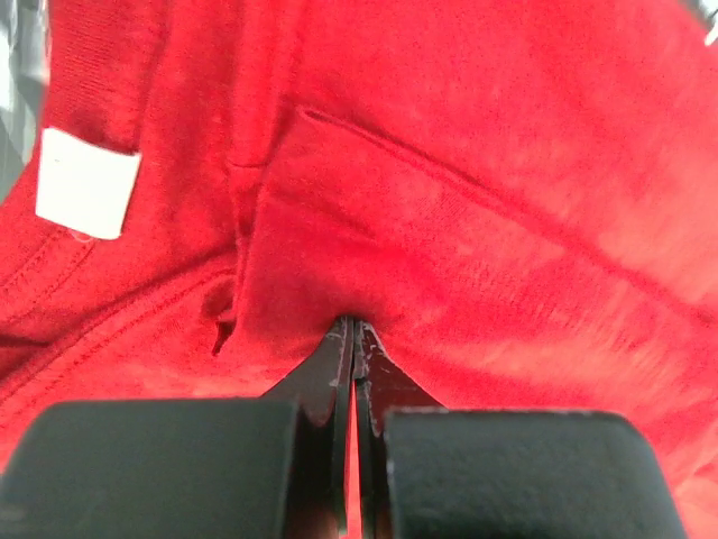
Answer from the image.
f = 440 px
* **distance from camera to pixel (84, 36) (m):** 0.104
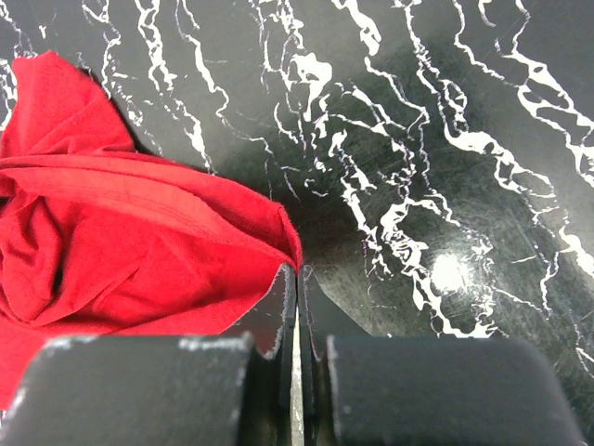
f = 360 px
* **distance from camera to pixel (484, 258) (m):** 0.270
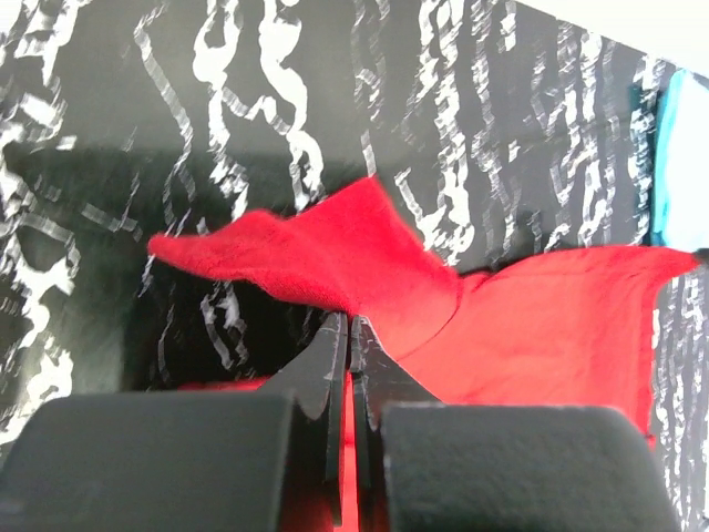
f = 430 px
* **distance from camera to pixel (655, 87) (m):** 0.525
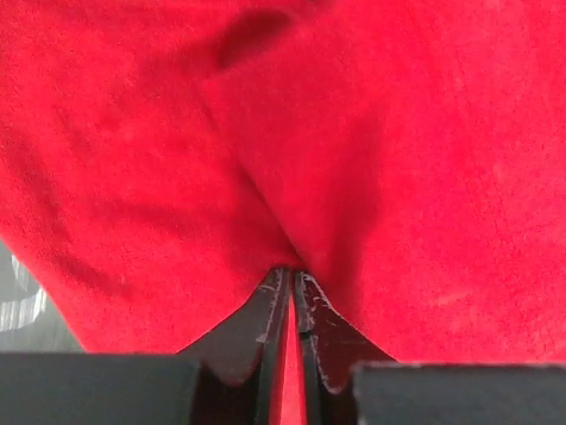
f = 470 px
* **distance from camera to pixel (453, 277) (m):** 0.143
